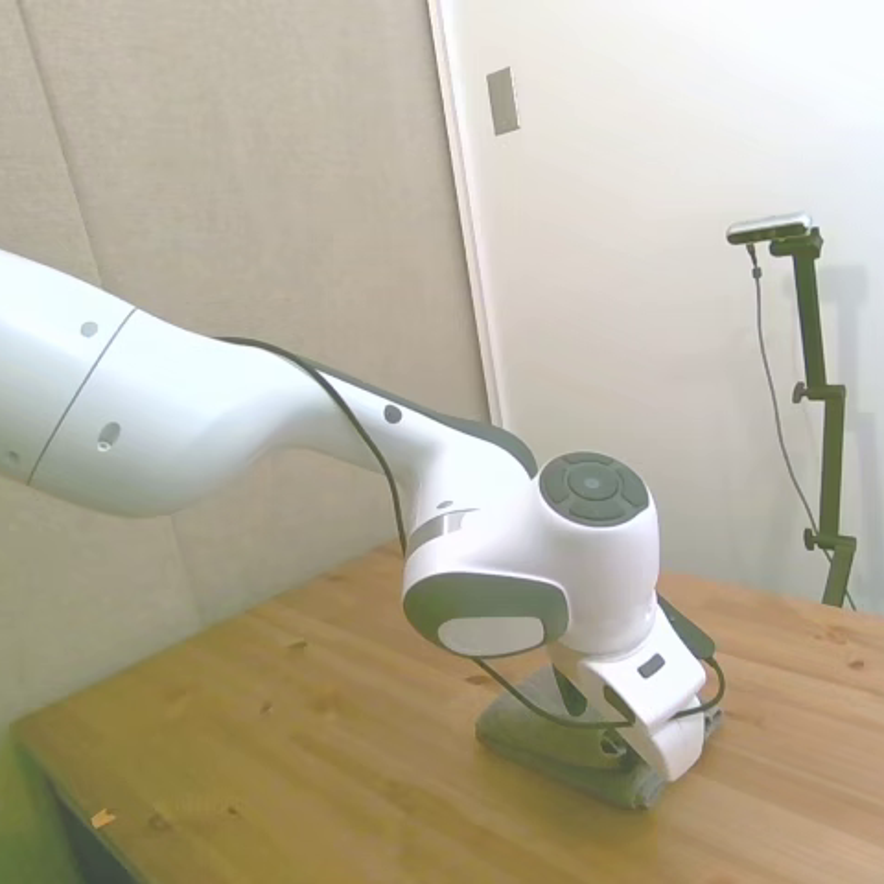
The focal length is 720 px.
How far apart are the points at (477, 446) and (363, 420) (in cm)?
8.6
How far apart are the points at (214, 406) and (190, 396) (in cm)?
1.3
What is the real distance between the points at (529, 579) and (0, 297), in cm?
31.3
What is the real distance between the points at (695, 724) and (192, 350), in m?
0.418
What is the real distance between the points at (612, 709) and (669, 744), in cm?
7.3
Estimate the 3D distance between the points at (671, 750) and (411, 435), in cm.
29.4
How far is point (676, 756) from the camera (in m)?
0.526
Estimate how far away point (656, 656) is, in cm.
52.4
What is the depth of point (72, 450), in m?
0.350
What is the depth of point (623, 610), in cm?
48.5
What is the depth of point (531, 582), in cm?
45.7
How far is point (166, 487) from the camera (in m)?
0.377
